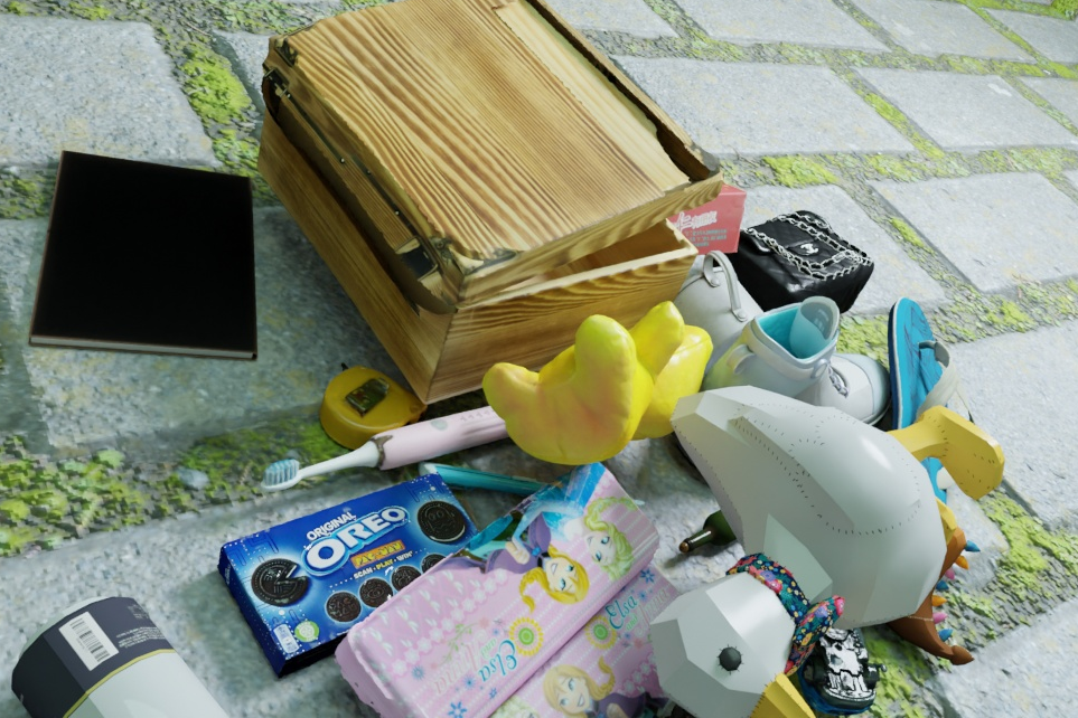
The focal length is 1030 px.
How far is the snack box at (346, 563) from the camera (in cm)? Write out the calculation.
Endpoints: (242, 614), (462, 505)
Actual size: about 15.0 cm
Apparent size = sqrt((462 - 242)^2 + (614 - 505)^2) = 246 px
Distance = focal length * actual size / apparent size = 1030 * 15.0 / 246 = 62.8 cm
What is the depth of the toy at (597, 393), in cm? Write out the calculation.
Endpoints: (510, 436), (710, 335)
Actual size: about 15.7 cm
Apparent size = sqrt((710 - 510)^2 + (436 - 335)^2) = 224 px
Distance = focal length * actual size / apparent size = 1030 * 15.7 / 224 = 72.2 cm
